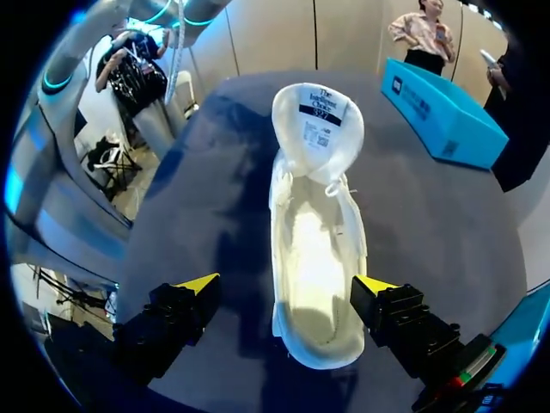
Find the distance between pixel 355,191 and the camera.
Depth: 26.7 cm.
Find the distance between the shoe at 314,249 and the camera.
Depth: 20.7 cm.
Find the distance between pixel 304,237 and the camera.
Depth: 21.4 cm.
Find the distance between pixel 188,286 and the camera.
Depth: 8.3 cm.
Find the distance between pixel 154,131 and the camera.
Depth: 91.1 cm.
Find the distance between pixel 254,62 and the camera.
Depth: 126.5 cm.
